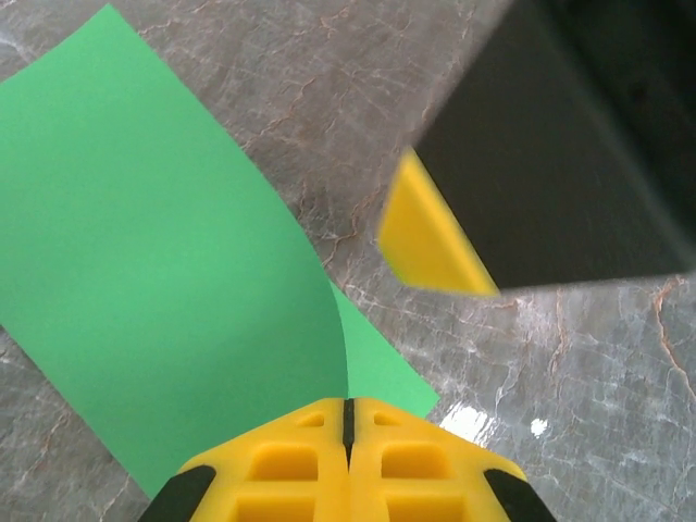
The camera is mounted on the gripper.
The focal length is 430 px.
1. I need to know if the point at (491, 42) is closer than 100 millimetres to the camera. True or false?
True.
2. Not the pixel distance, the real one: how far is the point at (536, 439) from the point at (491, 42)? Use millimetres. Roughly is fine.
They're about 156 millimetres apart.
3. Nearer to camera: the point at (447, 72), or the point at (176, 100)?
Looks like the point at (176, 100).
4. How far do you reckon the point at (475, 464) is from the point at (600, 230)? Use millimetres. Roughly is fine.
Estimated: 48 millimetres.
